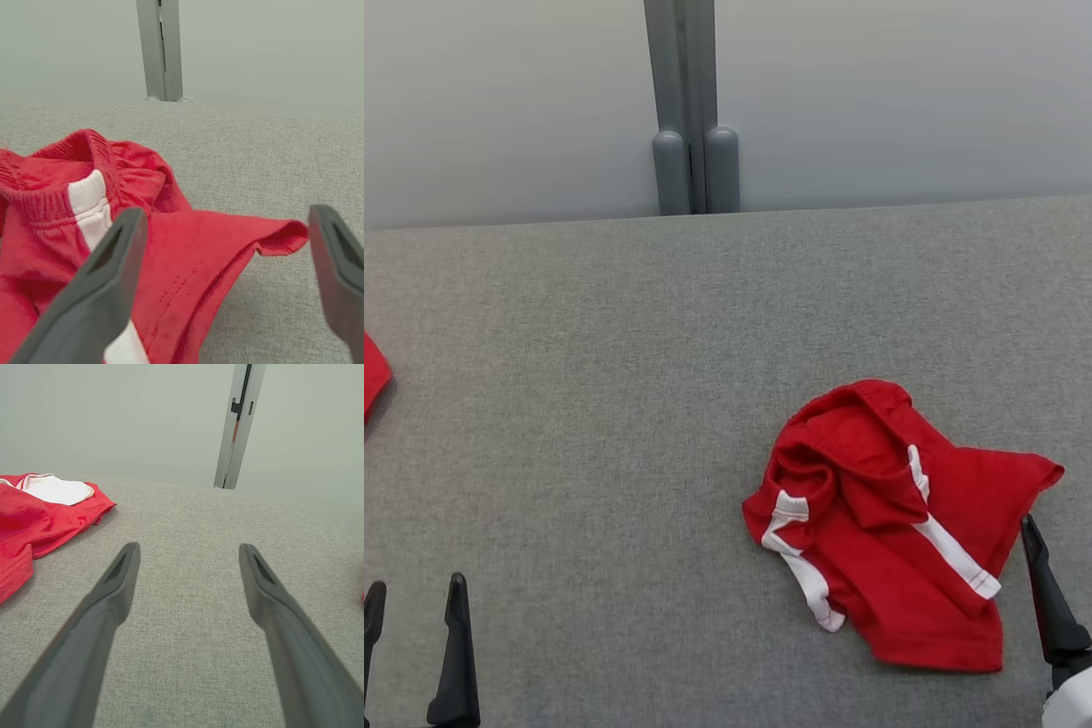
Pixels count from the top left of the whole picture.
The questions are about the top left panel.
How far away from the viewer does the garment at 40,280 sit, in cm? Round it. Answer in a sentence. The depth of the garment at 40,280 is 19 cm.
So how far away from us is pixel 17,236 in this picture, in cm? Round it. Answer in a sentence. In camera coordinates, pixel 17,236 has a depth of 19 cm.
What's the distance from my viewpoint to pixel 151,35, in cm? Round it. Answer in a sentence. From the viewpoint of this photo, pixel 151,35 is 77 cm away.
Is pixel 140,164 nearer the camera than pixel 362,63 is? Reply YES or NO. YES.
Seen from the camera, which is farther off, pixel 277,65 or pixel 260,284? Answer in a sentence. Of the pair pixel 277,65 and pixel 260,284, the one farther out is pixel 277,65.
Estimate the real-world distance between the garment at 40,280 and pixel 260,284. Answer in cm. Round it. Answer in a sentence. The distance from the garment at 40,280 to pixel 260,284 is 12 cm.
Report the depth value at pixel 1,248. Answer in cm. Round it. Answer in a sentence. The estimated depth of pixel 1,248 from the camera is 19 cm.
Length of the straight line joining pixel 17,236 and pixel 140,164, in cm? Round it. Answer in a sentence. The segment joining pixel 17,236 and pixel 140,164 has a length of 9 cm.
